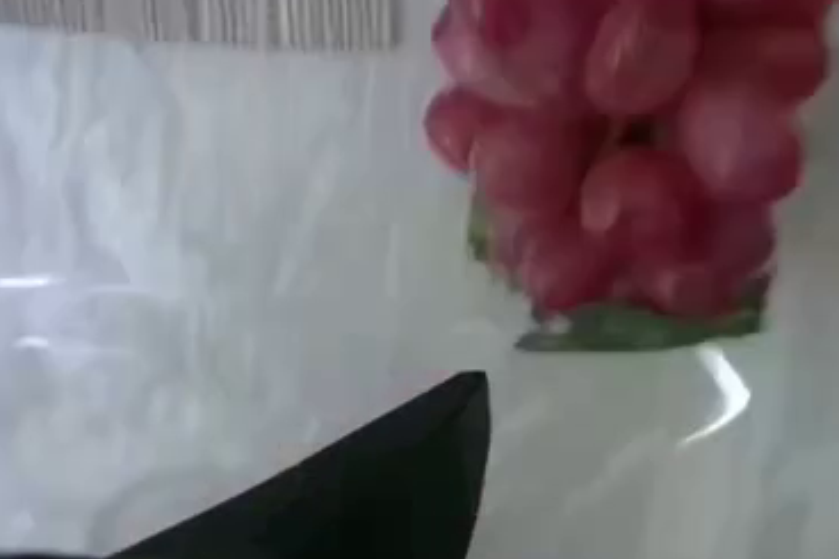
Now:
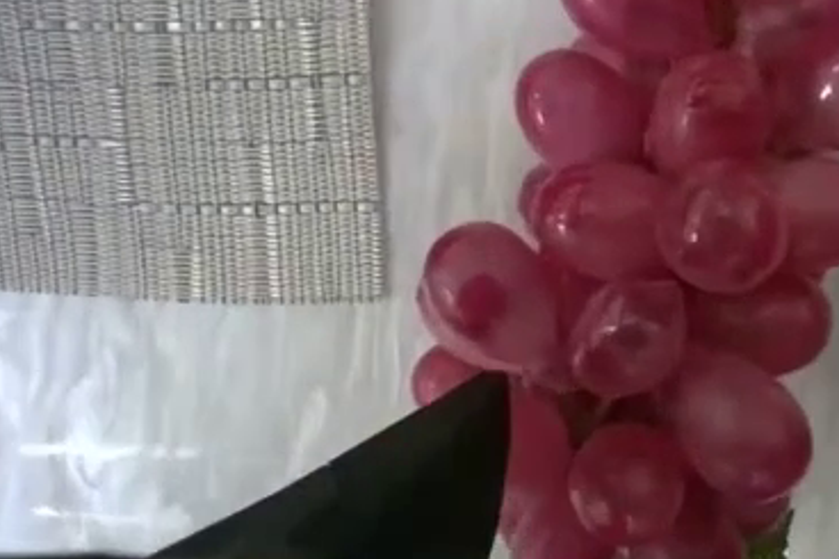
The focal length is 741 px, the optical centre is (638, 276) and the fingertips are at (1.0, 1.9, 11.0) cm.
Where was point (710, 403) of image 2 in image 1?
[715, 122]
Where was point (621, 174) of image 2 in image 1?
out of view
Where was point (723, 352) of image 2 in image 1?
[729, 78]
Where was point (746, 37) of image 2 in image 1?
out of view
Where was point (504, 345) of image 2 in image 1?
[523, 64]
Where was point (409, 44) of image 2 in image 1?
out of view
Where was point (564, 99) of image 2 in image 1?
out of view
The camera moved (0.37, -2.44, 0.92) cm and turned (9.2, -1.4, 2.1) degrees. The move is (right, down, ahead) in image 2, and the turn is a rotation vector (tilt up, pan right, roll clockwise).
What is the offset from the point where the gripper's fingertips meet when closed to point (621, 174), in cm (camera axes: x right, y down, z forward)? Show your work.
Match in image 1: out of view, so can't triangulate
Depth ≈ 9.1 cm
Right of the camera = (x − centre x) × depth ÷ focal length = (621 − 638) × 9.1 ÷ 741 = -0.2 cm
Down from the camera = (y − centre y) × depth ÷ focal length = (174 − 276) × 9.1 ÷ 741 = -1.3 cm
Offset = (right, down, depth) − fingertips = (-0.2, -1.3, 9.1) − (1.0, 1.9, 11.0) = (-1.2, -3.2, -1.9) cm
Between the fingers? no
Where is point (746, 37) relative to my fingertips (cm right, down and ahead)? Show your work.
Match in image 1: out of view, so can't triangulate
Depth ≈ 10.1 cm
Right of the camera = (x − centre x) × depth ÷ focal length = (746 − 638) × 10.1 ÷ 741 = 1.5 cm
Down from the camera = (y − centre y) × depth ÷ focal length = (37 − 276) × 10.1 ÷ 741 = -3.3 cm
Offset = (right, down, depth) − fingertips = (1.5, -3.3, 10.1) − (1.0, 1.9, 11.0) = (0.5, -5.2, -0.9) cm
Between the fingers? no
